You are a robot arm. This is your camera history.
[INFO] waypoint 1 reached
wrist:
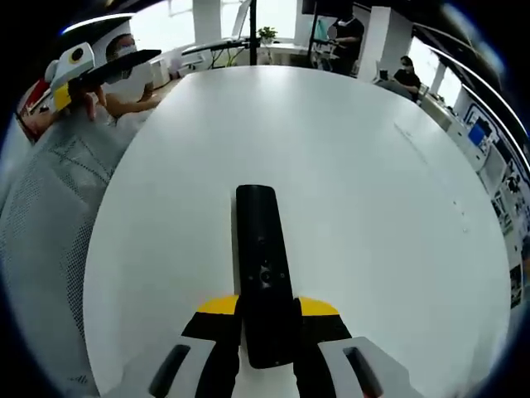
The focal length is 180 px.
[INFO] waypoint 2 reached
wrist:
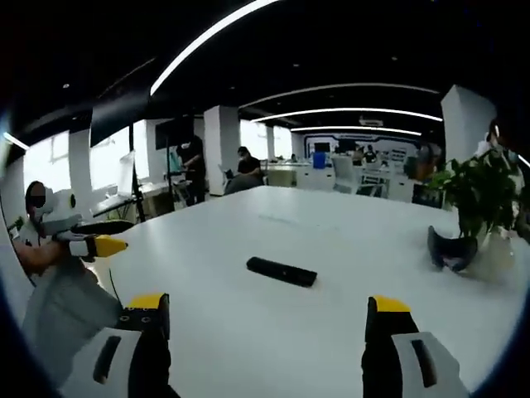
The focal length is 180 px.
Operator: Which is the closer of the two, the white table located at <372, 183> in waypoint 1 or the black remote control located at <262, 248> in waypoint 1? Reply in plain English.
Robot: The black remote control is closest.
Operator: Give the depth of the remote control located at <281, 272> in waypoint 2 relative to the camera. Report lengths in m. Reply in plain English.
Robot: The remote control located at <281, 272> in waypoint 2 sits about 0.335 metres away.
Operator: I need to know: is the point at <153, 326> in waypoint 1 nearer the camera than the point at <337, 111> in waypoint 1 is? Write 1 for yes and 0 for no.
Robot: 1
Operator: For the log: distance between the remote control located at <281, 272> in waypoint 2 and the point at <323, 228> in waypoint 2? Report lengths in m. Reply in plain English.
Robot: That's roughly 0.268 metres.
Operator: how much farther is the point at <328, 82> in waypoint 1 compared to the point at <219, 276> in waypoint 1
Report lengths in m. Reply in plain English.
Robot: My estimate is 0.292 metres.
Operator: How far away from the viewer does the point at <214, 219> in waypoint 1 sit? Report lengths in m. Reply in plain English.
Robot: Roughly 0.160 metres.
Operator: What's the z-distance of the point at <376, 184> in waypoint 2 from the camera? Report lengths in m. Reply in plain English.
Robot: 2.427 metres from the camera.
